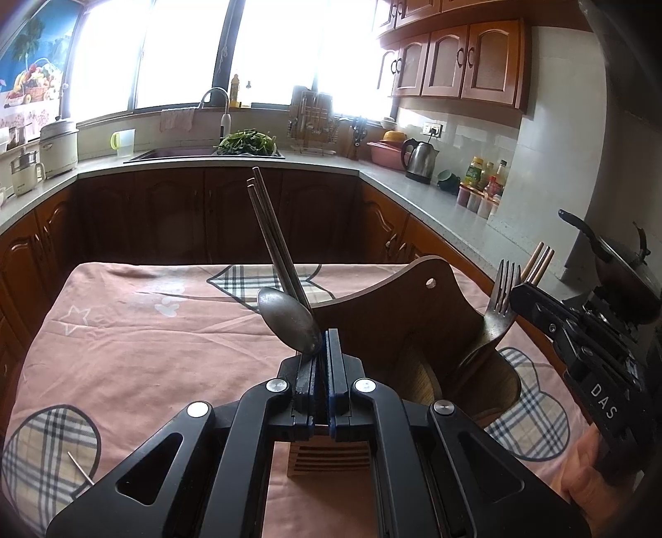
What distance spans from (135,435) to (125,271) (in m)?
0.287

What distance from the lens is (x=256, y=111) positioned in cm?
130.1

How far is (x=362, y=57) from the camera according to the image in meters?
1.320

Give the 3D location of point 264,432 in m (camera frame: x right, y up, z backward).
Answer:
(-0.015, -0.045, -0.061)

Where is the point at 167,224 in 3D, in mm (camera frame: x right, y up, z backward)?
(-712, 223, -1044)

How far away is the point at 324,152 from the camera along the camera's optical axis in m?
1.404

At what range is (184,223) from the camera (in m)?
1.064

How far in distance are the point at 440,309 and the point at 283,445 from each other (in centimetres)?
17.6

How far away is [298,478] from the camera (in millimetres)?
164

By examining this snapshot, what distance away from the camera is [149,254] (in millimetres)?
1083

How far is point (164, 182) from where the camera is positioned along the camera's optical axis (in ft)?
3.079

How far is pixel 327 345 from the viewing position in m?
0.108

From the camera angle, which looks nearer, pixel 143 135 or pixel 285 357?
pixel 285 357

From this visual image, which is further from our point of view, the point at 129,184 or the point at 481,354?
the point at 129,184

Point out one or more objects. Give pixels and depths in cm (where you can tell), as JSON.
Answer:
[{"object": "pink cloth", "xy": [145, 331], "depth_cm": 25.8}, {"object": "thin metal stick", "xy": [80, 469]}, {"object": "metal spoon", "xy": [290, 319], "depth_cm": 10.3}, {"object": "wooden utensil holder", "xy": [414, 331], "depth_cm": 15.4}, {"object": "pan", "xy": [621, 265]}, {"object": "fork", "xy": [503, 298], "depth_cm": 15.3}]

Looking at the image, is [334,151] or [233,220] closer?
[233,220]

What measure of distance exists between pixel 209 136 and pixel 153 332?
1.451m

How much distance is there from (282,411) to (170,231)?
4.037 feet
